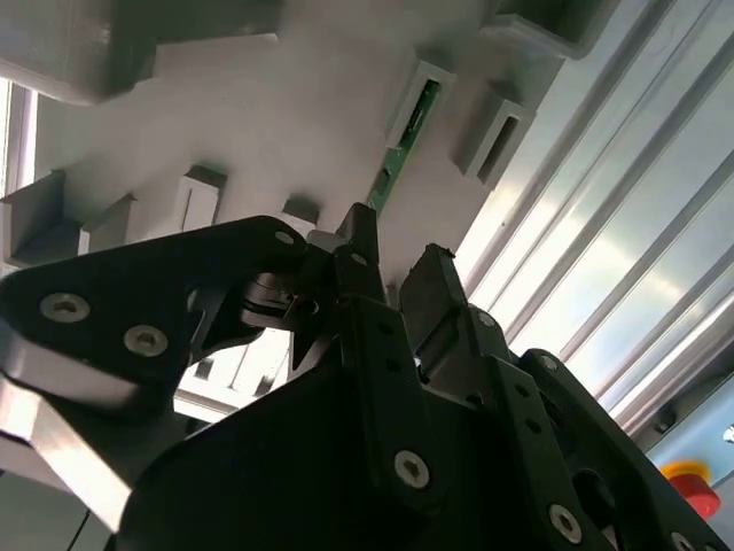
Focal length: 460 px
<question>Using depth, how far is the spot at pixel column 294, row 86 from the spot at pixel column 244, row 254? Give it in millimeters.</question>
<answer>Somewhere around 122 mm.</answer>
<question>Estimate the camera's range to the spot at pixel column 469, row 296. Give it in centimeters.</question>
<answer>Somewhere near 25.9 cm.</answer>
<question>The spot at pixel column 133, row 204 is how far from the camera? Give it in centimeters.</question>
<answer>Roughly 22.3 cm.</answer>
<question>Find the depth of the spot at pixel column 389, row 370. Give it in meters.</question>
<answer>0.082 m or so.</answer>
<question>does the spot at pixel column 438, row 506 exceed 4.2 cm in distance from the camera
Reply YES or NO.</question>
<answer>YES</answer>
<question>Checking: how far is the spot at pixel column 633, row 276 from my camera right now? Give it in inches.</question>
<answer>The depth is 9.8 in.</answer>
